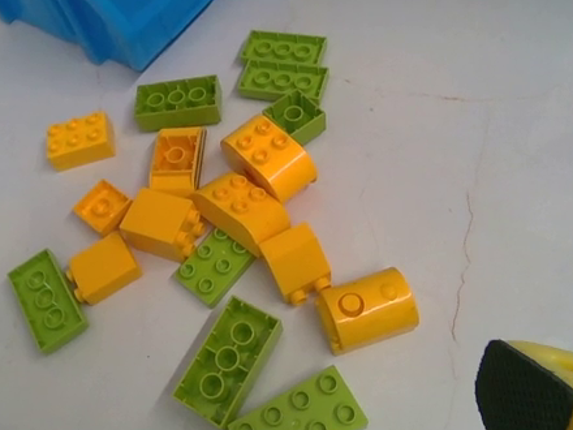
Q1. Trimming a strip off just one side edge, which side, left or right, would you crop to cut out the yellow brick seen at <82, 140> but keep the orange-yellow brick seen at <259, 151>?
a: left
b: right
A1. a

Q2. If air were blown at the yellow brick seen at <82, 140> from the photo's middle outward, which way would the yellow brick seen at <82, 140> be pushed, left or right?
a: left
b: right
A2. a

